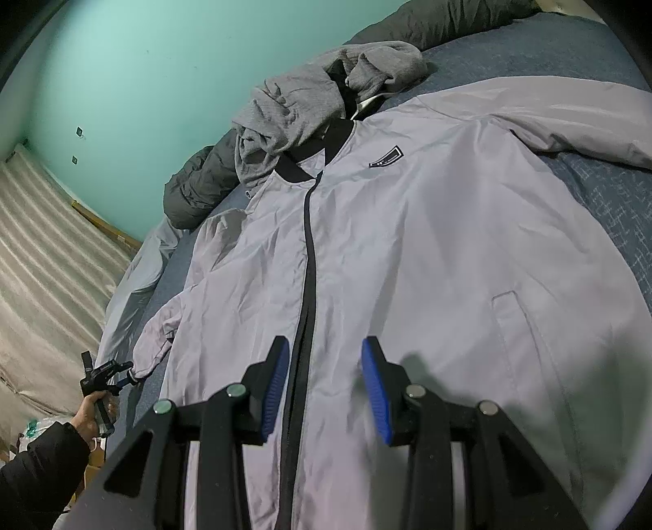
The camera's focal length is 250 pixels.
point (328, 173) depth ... 35.2 centimetres
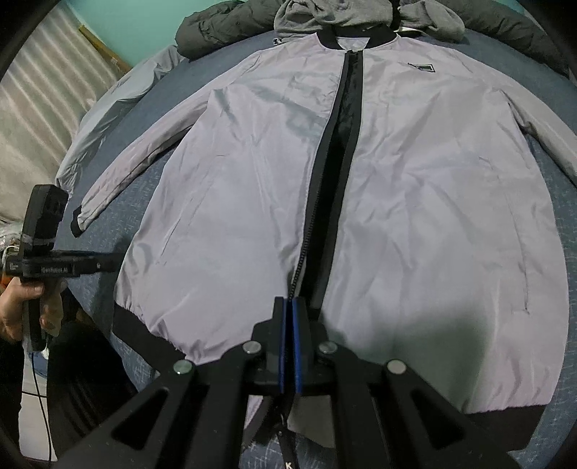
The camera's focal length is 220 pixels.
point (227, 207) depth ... 20.8 centimetres
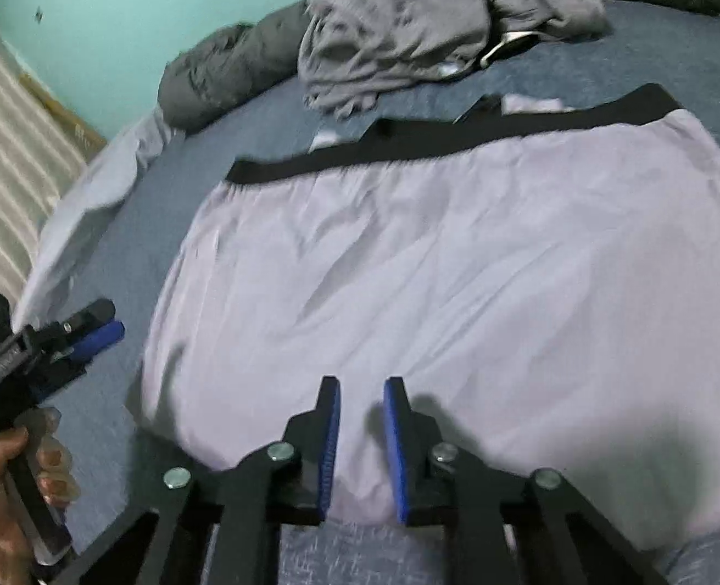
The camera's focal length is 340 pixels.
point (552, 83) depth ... 29.9 centimetres
